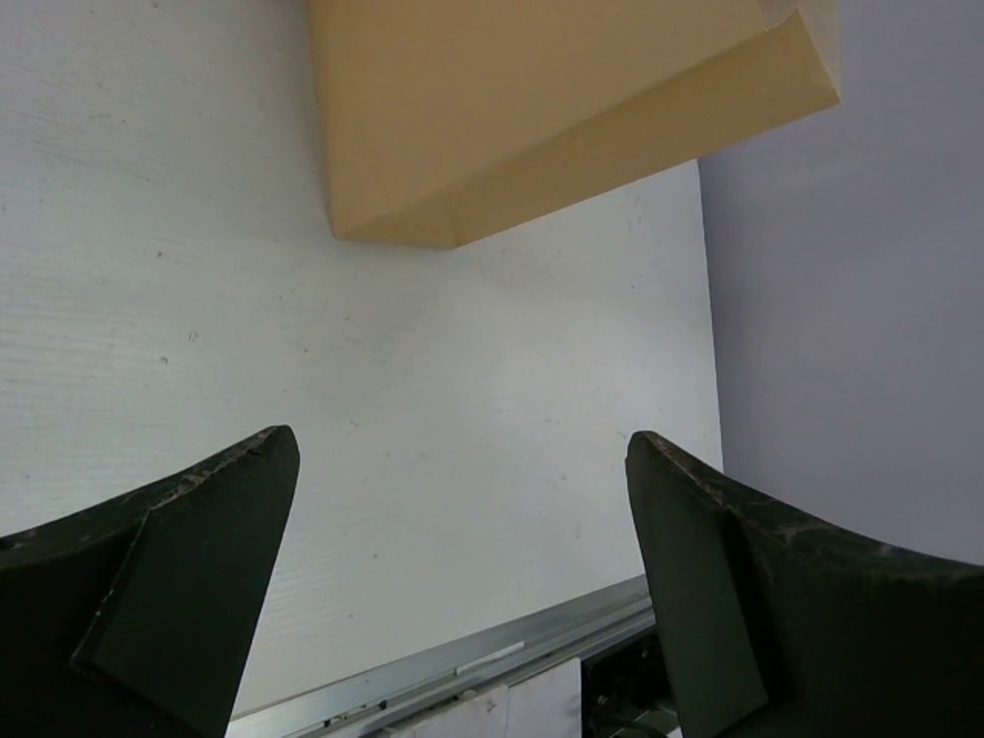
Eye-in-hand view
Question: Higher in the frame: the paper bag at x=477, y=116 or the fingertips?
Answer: The paper bag at x=477, y=116.

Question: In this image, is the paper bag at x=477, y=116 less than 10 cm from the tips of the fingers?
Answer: No.

